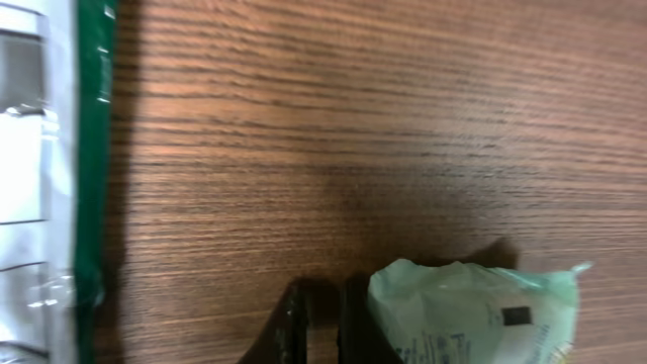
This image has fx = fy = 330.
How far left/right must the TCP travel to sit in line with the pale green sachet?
4.0 centimeters to the right
